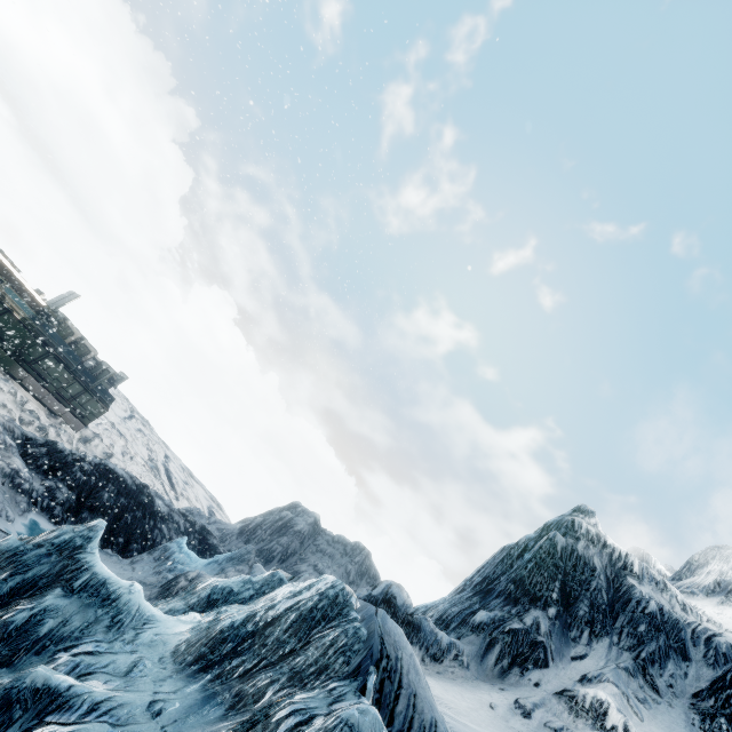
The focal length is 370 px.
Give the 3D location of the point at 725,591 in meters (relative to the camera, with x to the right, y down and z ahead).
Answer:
(21.07, 13.23, 21.44)

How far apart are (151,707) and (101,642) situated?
1113 mm

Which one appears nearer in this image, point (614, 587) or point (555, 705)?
point (555, 705)

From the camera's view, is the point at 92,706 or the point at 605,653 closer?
the point at 92,706

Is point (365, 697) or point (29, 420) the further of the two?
point (29, 420)

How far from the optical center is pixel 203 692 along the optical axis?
159 inches

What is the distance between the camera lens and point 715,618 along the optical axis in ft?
62.5

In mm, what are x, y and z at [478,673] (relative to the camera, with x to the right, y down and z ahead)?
(4362, 11891, 14172)

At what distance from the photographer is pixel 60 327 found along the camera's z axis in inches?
1022

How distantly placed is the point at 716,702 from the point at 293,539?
3061cm

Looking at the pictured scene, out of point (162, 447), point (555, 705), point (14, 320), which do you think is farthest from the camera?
point (162, 447)

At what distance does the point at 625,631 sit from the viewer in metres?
16.3

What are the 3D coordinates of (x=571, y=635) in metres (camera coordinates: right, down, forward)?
(9.01, 11.82, 16.06)

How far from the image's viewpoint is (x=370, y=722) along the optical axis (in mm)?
3486

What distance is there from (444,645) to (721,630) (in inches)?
592

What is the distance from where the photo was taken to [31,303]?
1022 inches

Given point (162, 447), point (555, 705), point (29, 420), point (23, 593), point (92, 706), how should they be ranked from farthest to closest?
point (162, 447) → point (29, 420) → point (555, 705) → point (23, 593) → point (92, 706)

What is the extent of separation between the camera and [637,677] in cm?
1427

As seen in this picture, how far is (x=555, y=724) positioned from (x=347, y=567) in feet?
87.0

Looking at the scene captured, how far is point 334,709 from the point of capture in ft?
12.1

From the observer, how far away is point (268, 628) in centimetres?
482

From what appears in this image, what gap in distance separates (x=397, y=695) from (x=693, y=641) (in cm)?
2124

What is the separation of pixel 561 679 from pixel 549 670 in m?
0.43
